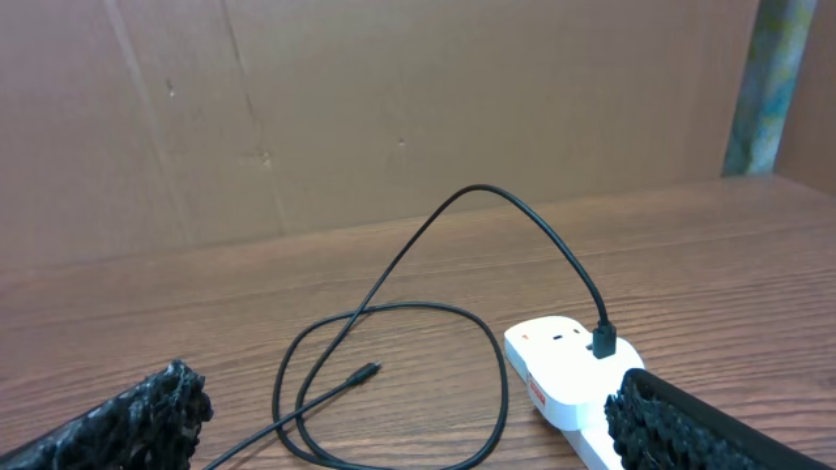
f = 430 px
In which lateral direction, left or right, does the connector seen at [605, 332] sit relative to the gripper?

Right.

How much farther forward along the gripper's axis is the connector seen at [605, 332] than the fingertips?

Approximately 13.7 centimetres.

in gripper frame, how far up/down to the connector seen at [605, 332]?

Down by 9.0 centimetres.

